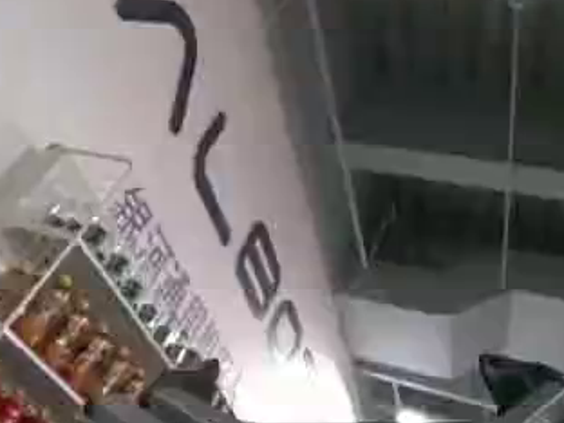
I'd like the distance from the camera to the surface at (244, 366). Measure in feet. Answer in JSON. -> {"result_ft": 9.3}
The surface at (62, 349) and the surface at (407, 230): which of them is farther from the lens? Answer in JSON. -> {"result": "surface at (407, 230)"}
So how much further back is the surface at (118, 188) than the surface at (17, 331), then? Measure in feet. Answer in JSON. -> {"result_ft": 1.4}
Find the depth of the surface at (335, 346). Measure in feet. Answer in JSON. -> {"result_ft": 12.8}
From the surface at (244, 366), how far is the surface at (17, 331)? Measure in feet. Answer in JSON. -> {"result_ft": 6.1}
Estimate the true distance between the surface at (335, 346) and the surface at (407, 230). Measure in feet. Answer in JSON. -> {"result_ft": 3.1}
